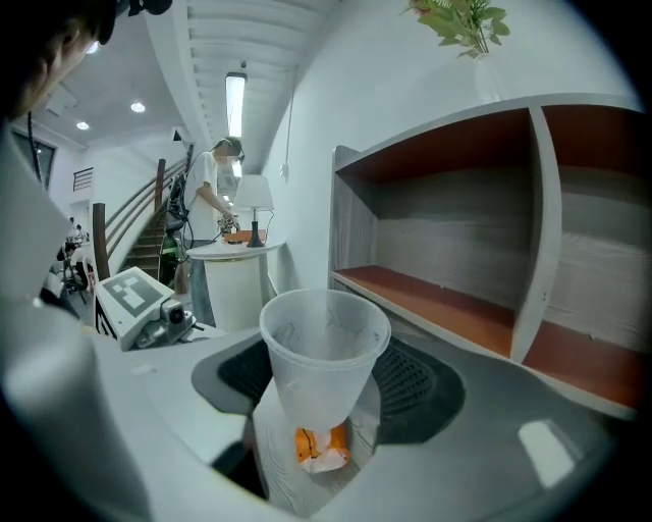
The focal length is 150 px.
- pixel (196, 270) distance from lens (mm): 902
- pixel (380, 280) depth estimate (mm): 264
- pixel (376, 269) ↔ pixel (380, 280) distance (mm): 76
